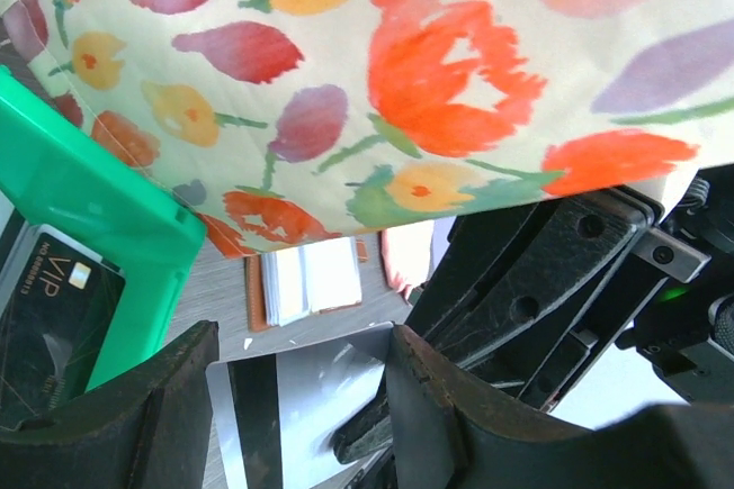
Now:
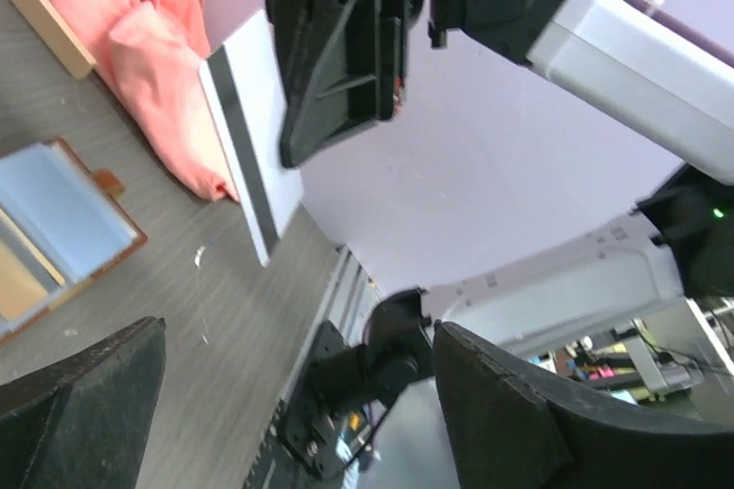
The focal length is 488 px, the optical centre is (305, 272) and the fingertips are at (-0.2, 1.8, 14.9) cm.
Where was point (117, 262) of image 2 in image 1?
[336, 309]
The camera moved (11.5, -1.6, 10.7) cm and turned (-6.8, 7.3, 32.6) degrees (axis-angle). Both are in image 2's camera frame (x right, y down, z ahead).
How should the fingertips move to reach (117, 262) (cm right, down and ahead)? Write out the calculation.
In image 1: (336, 309)
Lens distortion: small
With the camera's turn undone = (336, 309) rotated by (6.8, -7.3, -32.6) degrees = (276, 249)
Shift in x = 276 - 117 = 159 px
Pixels from centre = 276 - 305 = -29 px
Depth = (focal length · move right - pixels from centre · move ahead) / shift = (488 · 11.5 - (-29) · 10.7) / 159 = (5612 - (-310.3)) / 159 = 5922.3 / 159 = 37.2 cm
Right of the camera = (x - centre x) · depth / focal length = (117 - 305) · 37.2 / 488 = -14.3 cm
Down from the camera = (y - centre y) · depth / focal length = (262 - 272) · 37.2 / 488 = -0.8 cm
From the fingertips = (right, down, depth) - fingertips = (-14.3, -0.8, 37.2) - (-0.2, 1.8, 14.9) = (-14.1, -2.6, 22.3) cm
Between the fingers? no
